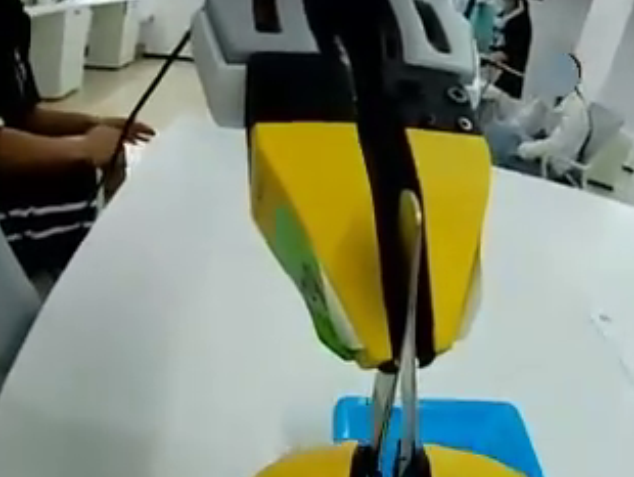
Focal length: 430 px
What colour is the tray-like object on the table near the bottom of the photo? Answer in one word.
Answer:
Blue
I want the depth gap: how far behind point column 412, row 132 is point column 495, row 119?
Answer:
About 225.1 cm.
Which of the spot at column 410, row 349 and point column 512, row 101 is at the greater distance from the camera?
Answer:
Point column 512, row 101.
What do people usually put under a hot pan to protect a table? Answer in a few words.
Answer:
A trivet or heatproof mat
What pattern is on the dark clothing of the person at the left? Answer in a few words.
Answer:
White stripes
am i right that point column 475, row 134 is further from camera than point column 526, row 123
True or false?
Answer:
False.
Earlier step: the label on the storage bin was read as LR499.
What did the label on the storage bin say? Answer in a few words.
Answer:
LR499
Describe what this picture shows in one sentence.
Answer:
A yellow, grey and black gripper device with thin metal prongs is held above a white table, with people sitting in the room behind it.
